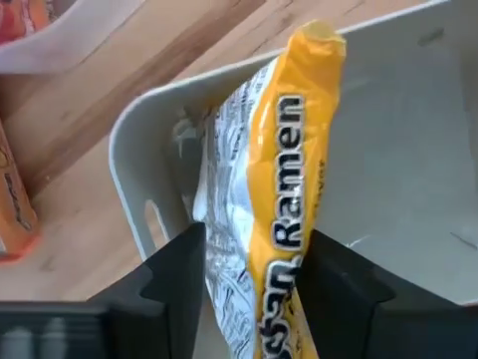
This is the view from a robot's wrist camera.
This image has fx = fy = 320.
- Determine whether the gripper is lined up with the white tub located at x=421, y=170 to a tolerance of 5 centimeters.
= No.
- move needed by the fingertips to reach the yellow packet located at x=276, y=188, gripper frame
Give it in centimeters.
= right 0.2, up 2.8, back 2.6
- Tell me the distance from the viewpoint to the white tub located at x=421, y=170. Give it in centimeters. Digits only.
= 19.8
